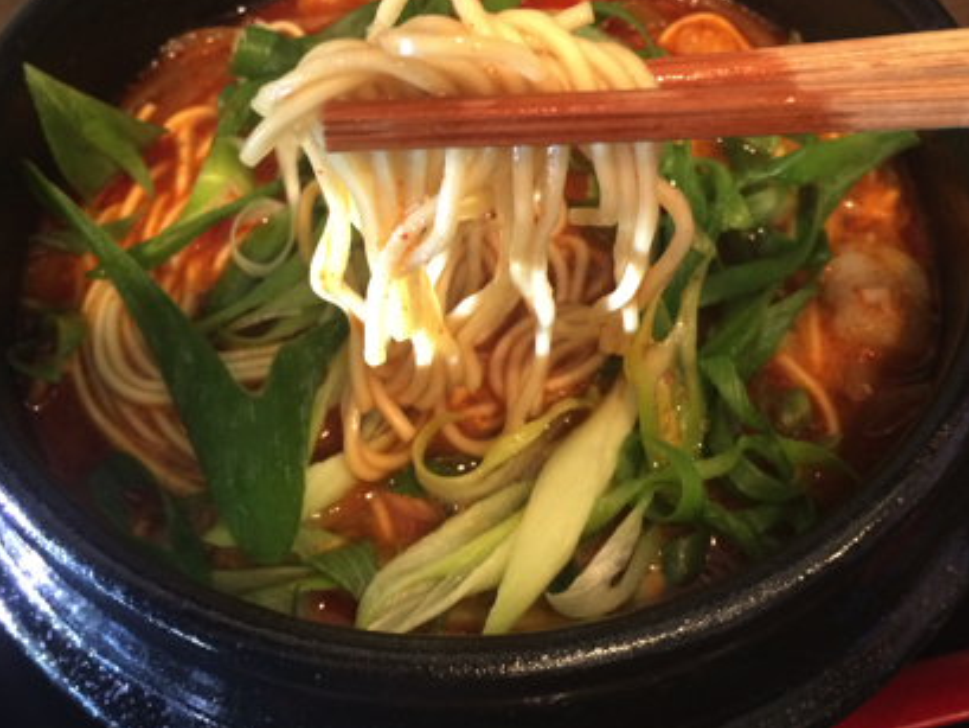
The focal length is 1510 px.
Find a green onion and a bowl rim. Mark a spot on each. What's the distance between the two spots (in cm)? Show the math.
Green onion: pixel (216, 401), depth ≈ 26.4 cm
Bowl rim: pixel (427, 650), depth ≈ 21.7 cm
Offset across the image ≈ 5.1 cm
Depth offset = 26.4 − 21.7 = 4.7 cm
Total distance = √(offset across the image² + depth offset²) = √(5.1² + 4.7²) = 6.9 cm
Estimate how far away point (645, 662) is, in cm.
21.9
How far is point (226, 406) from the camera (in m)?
0.26
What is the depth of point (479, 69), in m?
0.22
